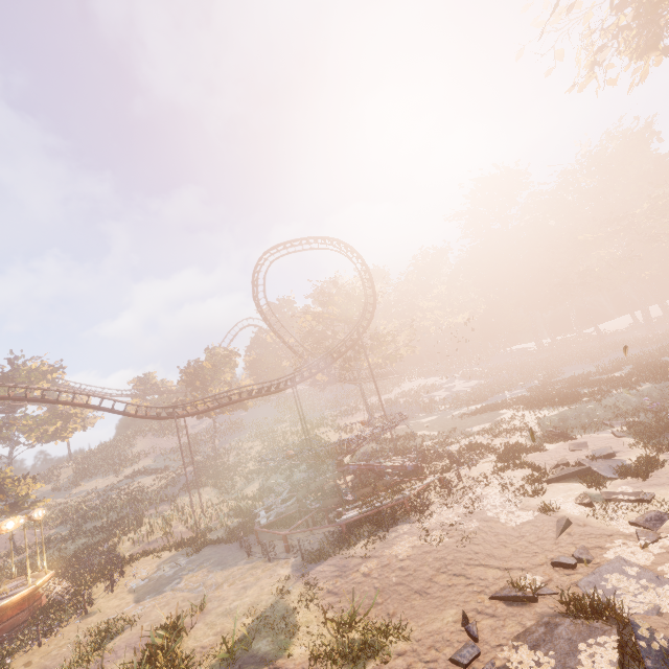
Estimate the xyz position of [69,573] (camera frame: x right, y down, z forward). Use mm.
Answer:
(-19173, 17283, 24203)

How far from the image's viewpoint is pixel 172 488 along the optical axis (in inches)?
1529

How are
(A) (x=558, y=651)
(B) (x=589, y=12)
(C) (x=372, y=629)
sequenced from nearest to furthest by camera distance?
1. (A) (x=558, y=651)
2. (C) (x=372, y=629)
3. (B) (x=589, y=12)

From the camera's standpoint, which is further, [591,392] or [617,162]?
[617,162]

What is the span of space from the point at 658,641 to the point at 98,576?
1051 inches

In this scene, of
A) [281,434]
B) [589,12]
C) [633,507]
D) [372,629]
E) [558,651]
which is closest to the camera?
[558,651]

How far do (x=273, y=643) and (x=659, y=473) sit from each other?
50.4ft

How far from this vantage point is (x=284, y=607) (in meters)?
11.2

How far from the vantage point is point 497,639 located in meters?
7.76

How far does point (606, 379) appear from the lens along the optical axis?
2952 cm

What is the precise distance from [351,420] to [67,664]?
40.8 meters

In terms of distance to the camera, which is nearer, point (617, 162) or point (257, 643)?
point (257, 643)

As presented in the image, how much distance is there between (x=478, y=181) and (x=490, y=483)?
71211 millimetres

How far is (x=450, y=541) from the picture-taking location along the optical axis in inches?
475

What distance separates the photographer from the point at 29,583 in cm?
1803

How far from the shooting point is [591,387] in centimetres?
3020

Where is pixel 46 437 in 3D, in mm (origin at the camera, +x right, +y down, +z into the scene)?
(-38258, 13678, 44438)

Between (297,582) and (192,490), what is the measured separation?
29.0 m

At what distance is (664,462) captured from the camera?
1351 centimetres

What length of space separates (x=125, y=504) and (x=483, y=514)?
3919 cm

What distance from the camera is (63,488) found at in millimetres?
49062

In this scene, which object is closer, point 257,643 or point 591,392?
point 257,643

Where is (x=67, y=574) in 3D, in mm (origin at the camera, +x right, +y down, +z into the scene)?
(-19175, 17224, 24016)
